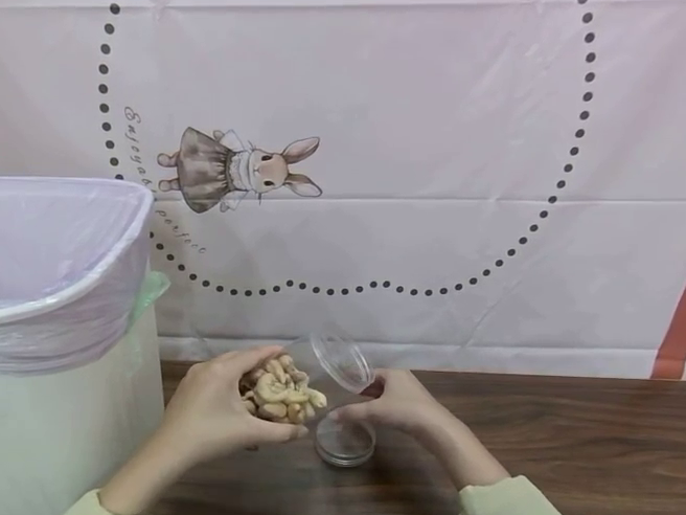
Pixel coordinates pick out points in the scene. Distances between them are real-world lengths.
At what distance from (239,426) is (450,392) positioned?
1.163 feet

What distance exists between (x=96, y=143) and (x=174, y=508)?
0.40m

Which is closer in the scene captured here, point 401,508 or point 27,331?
point 27,331

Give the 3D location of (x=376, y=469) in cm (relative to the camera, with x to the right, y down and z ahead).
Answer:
(3.4, 23.9, 49.1)

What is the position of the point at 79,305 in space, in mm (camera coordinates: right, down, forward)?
(-155, 31, 273)

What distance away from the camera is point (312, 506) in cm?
44.5

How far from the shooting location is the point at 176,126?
502 mm

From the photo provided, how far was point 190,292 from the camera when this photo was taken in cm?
58.4

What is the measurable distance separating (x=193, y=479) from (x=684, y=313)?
599mm

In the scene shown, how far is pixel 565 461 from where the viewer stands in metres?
0.51

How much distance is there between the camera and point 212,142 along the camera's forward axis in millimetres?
516

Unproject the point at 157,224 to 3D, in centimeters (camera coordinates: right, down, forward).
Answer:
(-20.8, -4.2, 53.8)

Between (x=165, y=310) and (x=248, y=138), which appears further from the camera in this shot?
(x=165, y=310)

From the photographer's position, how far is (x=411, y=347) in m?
0.64

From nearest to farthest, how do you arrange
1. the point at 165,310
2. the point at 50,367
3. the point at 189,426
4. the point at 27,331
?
1. the point at 27,331
2. the point at 50,367
3. the point at 189,426
4. the point at 165,310

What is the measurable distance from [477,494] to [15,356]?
0.32 m

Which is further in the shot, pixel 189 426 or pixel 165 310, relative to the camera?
pixel 165 310

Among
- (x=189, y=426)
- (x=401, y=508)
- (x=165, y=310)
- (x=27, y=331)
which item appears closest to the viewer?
(x=27, y=331)

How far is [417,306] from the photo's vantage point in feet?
2.01

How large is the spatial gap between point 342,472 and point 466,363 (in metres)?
0.24

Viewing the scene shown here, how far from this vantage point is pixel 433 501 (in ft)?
1.53

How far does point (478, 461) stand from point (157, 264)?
401mm

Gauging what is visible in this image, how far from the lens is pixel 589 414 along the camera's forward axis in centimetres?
58.5
